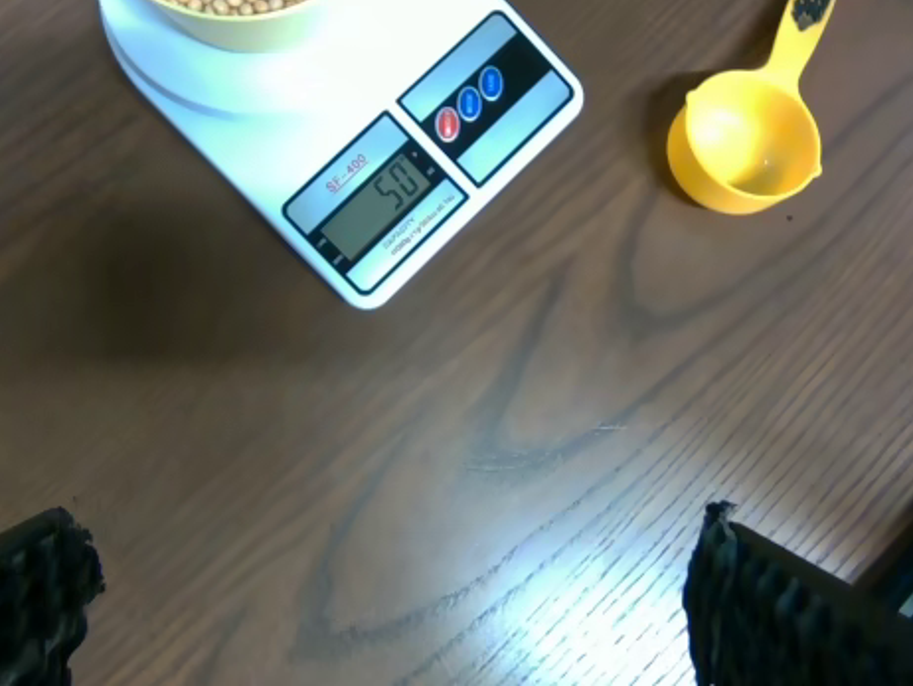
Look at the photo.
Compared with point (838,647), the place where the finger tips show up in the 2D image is higher.
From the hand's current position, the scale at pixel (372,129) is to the left.
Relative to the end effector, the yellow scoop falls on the right.
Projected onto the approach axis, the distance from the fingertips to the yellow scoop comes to 9.6 inches.
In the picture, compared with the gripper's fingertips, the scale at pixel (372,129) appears higher.
